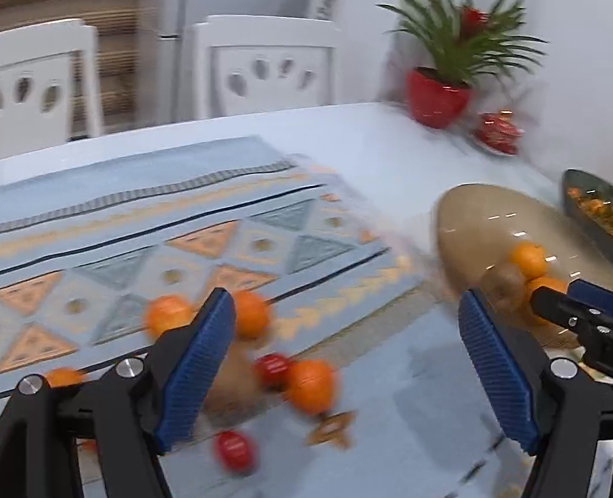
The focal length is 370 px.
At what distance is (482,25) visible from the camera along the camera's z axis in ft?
2.074

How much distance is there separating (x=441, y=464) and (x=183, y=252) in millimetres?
307

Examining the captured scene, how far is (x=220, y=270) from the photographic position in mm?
366

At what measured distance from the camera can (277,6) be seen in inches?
42.12

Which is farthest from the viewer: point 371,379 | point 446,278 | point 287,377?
point 446,278

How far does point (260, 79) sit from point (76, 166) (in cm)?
44.5

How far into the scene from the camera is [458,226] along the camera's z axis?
455 mm

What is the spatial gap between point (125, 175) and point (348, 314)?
33.4cm

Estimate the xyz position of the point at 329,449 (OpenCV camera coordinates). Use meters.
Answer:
(0.014, 0.152, 0.255)

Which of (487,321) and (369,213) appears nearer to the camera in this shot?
(487,321)

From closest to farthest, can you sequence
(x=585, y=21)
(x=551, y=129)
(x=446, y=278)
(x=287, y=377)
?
1. (x=287, y=377)
2. (x=446, y=278)
3. (x=585, y=21)
4. (x=551, y=129)

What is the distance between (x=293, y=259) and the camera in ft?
1.287

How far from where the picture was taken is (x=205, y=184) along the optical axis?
45.9cm

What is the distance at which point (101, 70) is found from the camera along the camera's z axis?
142.5cm

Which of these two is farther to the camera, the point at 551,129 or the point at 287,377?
the point at 551,129

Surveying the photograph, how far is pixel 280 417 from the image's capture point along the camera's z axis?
269 millimetres

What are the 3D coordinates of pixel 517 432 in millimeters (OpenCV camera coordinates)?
(44, 42, 66)

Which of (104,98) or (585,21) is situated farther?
(104,98)

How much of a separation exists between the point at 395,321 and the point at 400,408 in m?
0.094

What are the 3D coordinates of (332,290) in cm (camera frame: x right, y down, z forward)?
(2.5, 4.2, 37.3)

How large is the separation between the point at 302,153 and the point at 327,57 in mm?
368

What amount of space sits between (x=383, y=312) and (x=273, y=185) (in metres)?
0.218

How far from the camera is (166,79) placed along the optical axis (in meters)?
1.063
